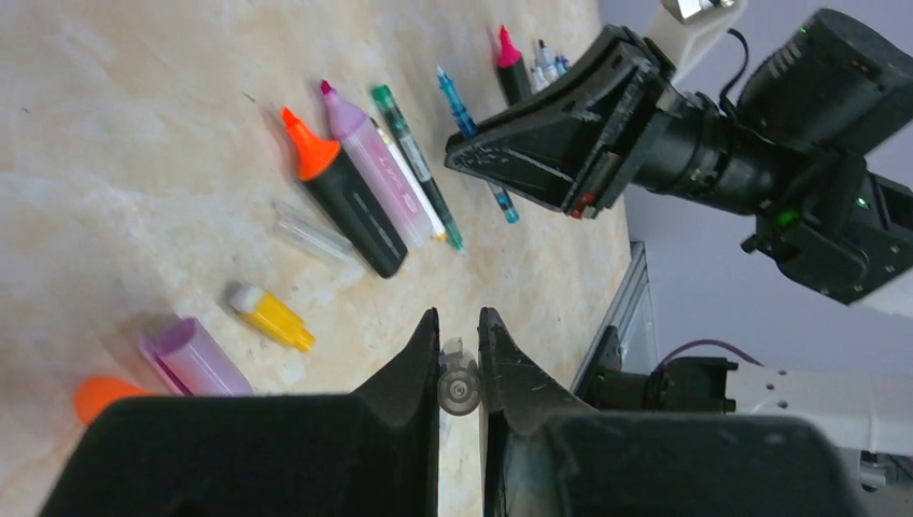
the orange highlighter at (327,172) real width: 1 inch
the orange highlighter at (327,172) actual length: 4 inches
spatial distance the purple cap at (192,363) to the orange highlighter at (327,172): 4 inches
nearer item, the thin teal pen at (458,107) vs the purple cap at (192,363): The purple cap
